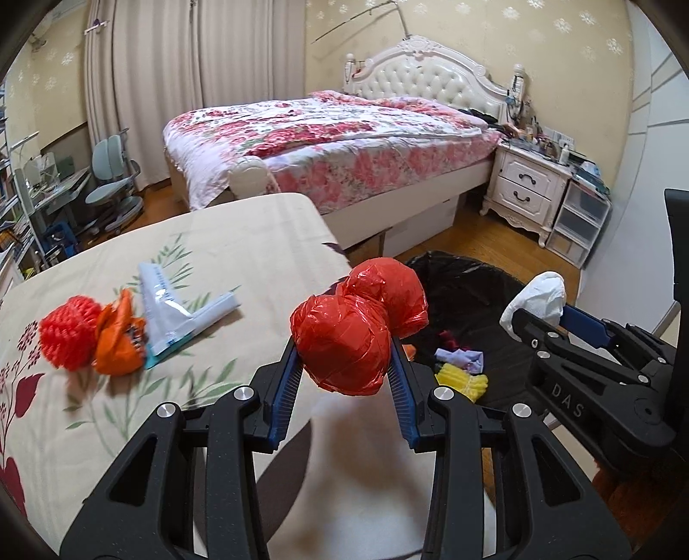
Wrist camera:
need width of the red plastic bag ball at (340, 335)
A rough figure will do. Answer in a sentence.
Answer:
Edge to edge, the red plastic bag ball at (340, 335) spans 4 cm.
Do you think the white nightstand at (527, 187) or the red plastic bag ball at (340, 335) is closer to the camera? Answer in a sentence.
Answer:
Out of the white nightstand at (527, 187) and the red plastic bag ball at (340, 335), closest to the camera is the red plastic bag ball.
